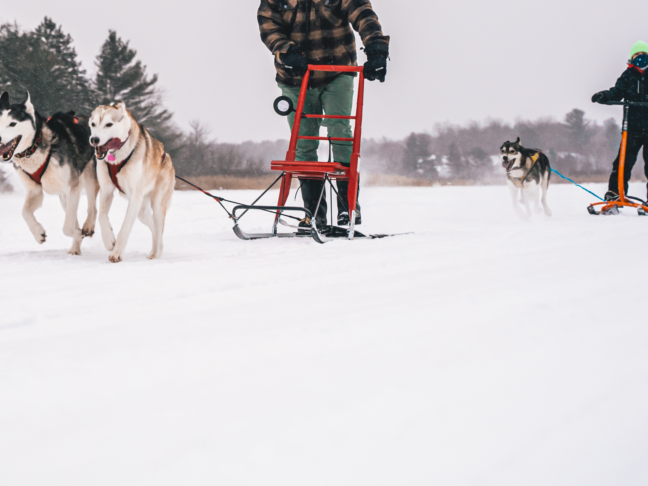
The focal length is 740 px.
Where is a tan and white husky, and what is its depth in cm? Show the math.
Pixel: (130, 176)
Endpoints: (117, 102), (149, 258)
Size in the image = √((149 − 117)² + (258 − 102)²) = 159 px
Physical size ≈ 75.2 cm
Distance = focal length × physical size ÷ size in the image = 740 × 75.2 ÷ 159 = 350.0 cm
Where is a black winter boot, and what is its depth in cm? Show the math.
Pixel: (344, 203)
Endpoints: (342, 180), (348, 225)
Size in the image = √((348 − 342)² + (225 − 180)²) = 45 px
Physical size ≈ 27.3 cm
Distance = focal length × physical size ÷ size in the image = 740 × 27.3 ÷ 45 = 448.9 cm
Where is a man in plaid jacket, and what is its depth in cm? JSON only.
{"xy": [319, 37], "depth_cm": 454.5}
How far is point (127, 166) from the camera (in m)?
3.477
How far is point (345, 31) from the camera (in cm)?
457.2
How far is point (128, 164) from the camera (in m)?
3.482
